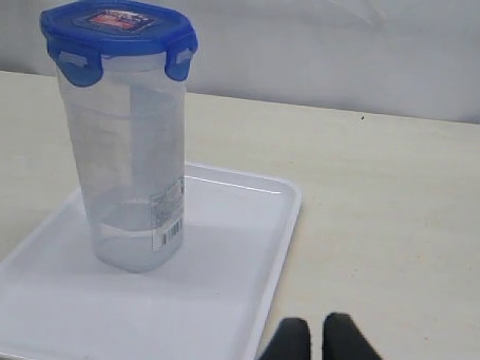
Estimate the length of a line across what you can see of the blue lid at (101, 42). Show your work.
Physical size ≈ 8.0 cm
Opposite edges: (48, 45), (195, 37)
Size in pixels = sqrt((195 - 48)^2 + (45 - 37)^2) = 147 px
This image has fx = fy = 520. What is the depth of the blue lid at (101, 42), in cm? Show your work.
Distance = focal length * physical size / size in pixels = 520 * 8.0 / 147 = 28.3 cm
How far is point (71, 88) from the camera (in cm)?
30.0
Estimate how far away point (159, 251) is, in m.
0.404
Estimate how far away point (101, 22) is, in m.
0.295
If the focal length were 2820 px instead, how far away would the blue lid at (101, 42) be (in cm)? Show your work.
Distance = focal length * physical size / size in pixels = 2820 * 8.0 / 147 = 153.5 cm
